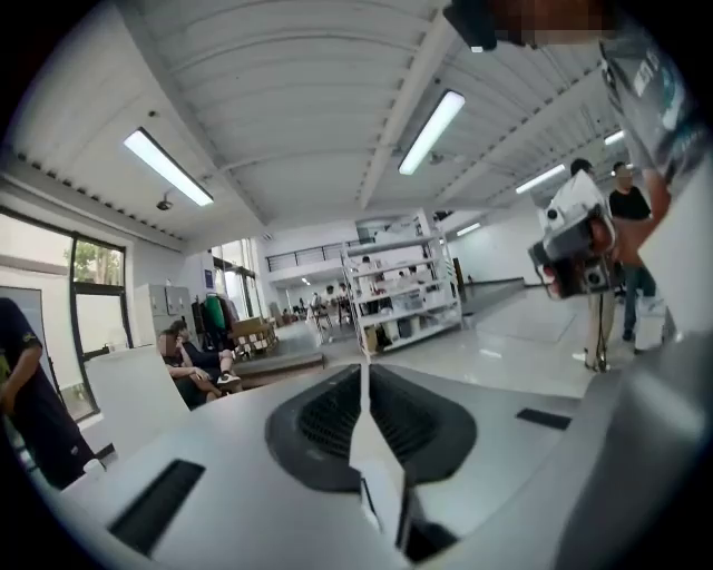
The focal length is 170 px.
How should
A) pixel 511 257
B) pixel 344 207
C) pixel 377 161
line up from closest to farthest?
pixel 377 161 < pixel 344 207 < pixel 511 257

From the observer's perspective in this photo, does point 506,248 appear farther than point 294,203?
Yes

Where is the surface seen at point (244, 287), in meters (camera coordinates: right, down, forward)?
(-3.723, 0.104, 4.860)

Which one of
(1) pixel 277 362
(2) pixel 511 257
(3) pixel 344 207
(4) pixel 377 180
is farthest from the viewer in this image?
(2) pixel 511 257

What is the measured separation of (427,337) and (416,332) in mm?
331

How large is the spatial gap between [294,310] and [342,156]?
516.6cm

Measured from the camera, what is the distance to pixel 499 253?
4.692m

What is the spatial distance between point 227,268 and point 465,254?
324.75 inches

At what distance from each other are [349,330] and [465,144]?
431.6 centimetres

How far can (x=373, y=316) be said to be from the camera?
2.986m

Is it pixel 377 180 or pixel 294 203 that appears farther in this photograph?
pixel 294 203

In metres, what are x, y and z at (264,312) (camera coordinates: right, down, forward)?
(-3.093, 0.909, 5.053)

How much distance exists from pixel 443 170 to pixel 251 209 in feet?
10.923

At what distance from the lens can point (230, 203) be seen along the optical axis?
2084 mm

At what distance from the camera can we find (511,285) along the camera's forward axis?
4.347 meters

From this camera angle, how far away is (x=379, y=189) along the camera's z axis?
290.4 cm

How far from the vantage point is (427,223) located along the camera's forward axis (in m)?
3.478

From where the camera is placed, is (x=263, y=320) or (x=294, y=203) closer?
(x=294, y=203)

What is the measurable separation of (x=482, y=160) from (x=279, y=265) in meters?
5.915

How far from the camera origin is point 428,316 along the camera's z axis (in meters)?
3.077

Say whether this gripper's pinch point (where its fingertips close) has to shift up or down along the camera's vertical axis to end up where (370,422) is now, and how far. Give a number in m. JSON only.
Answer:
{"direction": "down", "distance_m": 1.235}

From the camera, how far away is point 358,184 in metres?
2.627

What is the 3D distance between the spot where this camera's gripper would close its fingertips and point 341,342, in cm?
321.7

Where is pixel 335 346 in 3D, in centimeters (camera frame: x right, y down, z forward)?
(-44.6, 119.6, 309.9)

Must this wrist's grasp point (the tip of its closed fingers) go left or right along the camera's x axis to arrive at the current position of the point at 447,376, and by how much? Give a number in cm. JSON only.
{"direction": "right", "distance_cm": 102.1}

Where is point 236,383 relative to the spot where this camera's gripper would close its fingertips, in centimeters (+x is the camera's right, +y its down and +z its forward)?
(-133.6, 102.4, 132.4)

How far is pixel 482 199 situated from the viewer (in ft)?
12.560
